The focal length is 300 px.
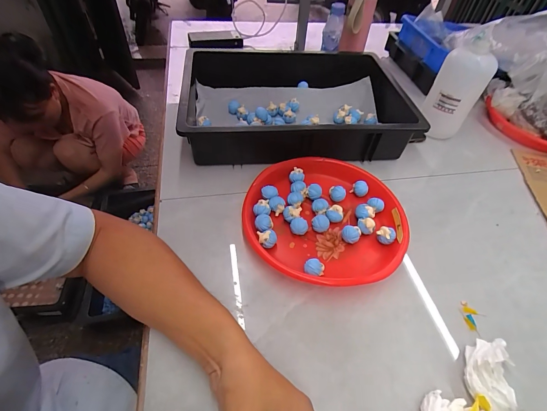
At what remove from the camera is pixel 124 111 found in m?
1.188

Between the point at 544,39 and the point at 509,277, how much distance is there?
659mm

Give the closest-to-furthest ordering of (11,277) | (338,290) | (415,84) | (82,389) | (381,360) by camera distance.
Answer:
(11,277)
(381,360)
(338,290)
(82,389)
(415,84)

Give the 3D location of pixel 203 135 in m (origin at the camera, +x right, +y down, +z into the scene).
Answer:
(-0.116, -0.116, 0.498)

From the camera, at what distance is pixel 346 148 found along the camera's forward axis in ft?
1.852

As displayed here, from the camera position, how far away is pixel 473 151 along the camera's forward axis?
647mm

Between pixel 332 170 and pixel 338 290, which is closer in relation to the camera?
pixel 338 290

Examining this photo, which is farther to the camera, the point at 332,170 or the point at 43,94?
the point at 43,94

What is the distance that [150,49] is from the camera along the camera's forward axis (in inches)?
84.49

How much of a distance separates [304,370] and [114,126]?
3.559 ft

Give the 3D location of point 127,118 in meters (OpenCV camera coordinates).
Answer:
(-0.607, -0.361, 1.241)

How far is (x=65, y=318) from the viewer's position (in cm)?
102.8

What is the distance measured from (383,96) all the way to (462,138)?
206mm

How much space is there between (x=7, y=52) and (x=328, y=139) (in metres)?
0.930

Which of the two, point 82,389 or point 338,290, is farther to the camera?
point 82,389

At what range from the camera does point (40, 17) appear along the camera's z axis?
1660 mm

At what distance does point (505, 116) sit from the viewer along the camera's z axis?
69.6 cm

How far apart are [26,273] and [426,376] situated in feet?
1.531

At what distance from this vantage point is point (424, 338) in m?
0.379

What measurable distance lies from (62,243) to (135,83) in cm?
186.0

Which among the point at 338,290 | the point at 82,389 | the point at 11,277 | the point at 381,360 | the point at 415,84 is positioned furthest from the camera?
the point at 415,84

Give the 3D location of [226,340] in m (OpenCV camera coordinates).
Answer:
(-0.048, 0.136, 0.301)

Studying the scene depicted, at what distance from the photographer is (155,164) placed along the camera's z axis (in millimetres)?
1561
